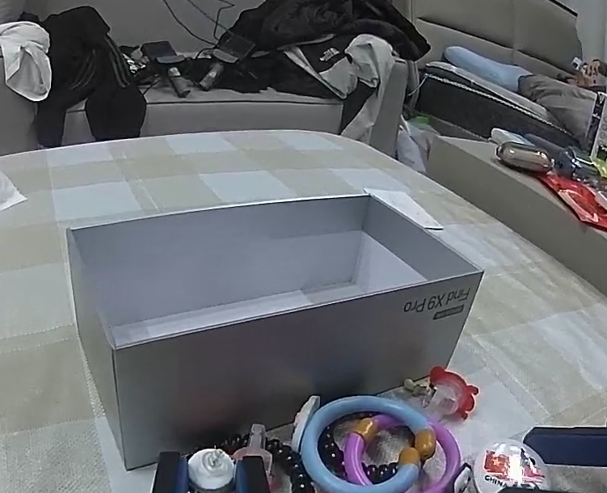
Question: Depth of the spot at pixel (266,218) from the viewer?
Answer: Along the camera's viewing axis, the spot at pixel (266,218) is 27.7 cm out.

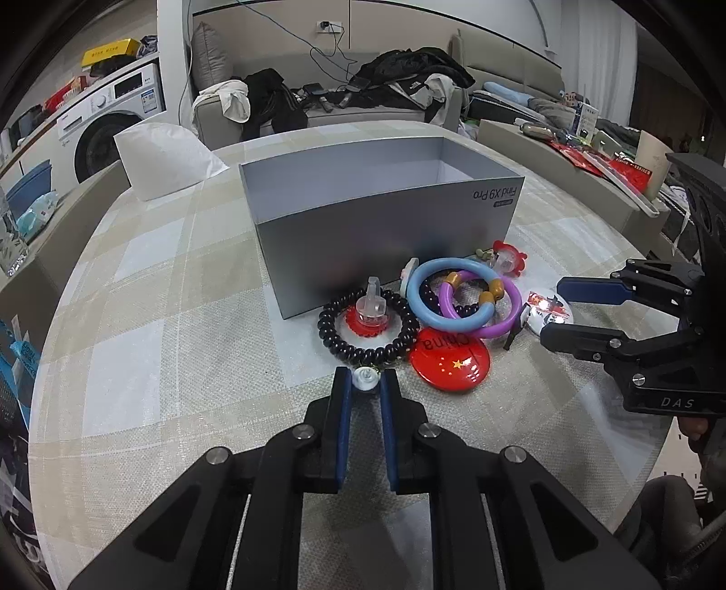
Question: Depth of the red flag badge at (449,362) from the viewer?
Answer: Along the camera's viewing axis, the red flag badge at (449,362) is 12.9 cm out.

